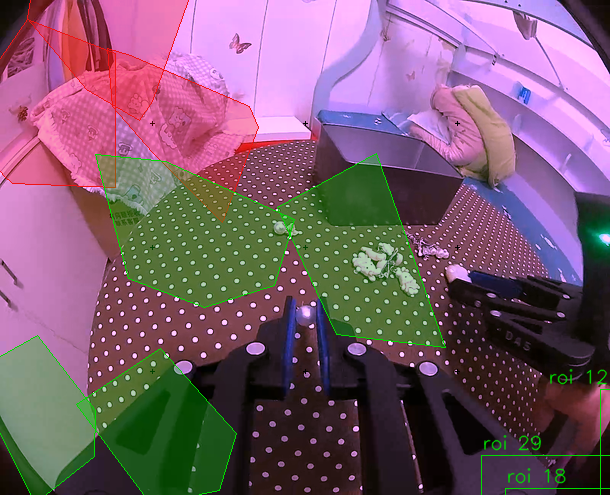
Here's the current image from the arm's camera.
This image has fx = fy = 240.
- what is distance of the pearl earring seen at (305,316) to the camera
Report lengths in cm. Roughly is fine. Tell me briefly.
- Around 12 centimetres.
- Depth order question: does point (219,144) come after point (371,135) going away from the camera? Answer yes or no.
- Yes.
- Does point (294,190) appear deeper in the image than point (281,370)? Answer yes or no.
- Yes.
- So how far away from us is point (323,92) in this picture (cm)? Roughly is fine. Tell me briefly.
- It's 126 centimetres away.
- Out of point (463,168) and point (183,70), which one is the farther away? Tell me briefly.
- The farther one is point (463,168).
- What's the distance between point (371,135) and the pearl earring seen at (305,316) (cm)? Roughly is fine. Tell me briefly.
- My estimate is 22 centimetres.
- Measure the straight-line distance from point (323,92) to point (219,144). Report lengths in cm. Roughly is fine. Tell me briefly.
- I'd say 76 centimetres.
